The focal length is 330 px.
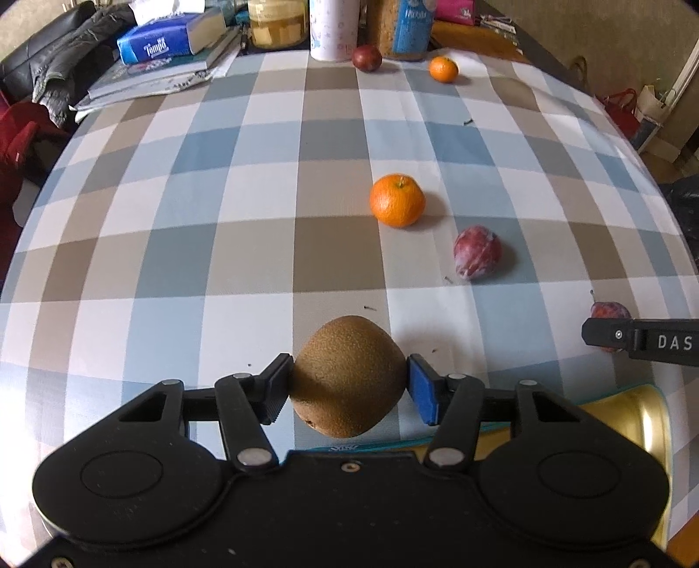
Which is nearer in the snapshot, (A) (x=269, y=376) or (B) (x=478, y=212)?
(A) (x=269, y=376)

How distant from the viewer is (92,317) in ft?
0.658

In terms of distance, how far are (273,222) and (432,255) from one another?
124 mm

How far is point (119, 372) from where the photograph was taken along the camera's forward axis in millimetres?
185

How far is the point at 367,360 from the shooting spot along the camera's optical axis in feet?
0.432

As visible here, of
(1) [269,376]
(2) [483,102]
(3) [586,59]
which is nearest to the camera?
(1) [269,376]

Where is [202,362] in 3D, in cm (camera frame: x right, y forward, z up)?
(-9.8, 19.5, -5.1)

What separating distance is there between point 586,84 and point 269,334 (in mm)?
2215

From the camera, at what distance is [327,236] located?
240 millimetres

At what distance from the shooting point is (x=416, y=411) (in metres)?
0.188

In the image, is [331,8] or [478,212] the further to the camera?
[331,8]

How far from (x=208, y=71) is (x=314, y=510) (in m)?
0.497

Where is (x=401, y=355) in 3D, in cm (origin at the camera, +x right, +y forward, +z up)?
(2.2, 14.4, -3.2)

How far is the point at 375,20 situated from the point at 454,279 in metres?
0.365

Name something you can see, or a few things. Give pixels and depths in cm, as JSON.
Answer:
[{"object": "kiwi", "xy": [347, 376], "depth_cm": 12.8}]

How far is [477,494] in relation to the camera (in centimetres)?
4.8

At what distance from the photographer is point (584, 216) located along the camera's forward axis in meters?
0.270

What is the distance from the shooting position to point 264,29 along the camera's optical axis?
34.8 centimetres
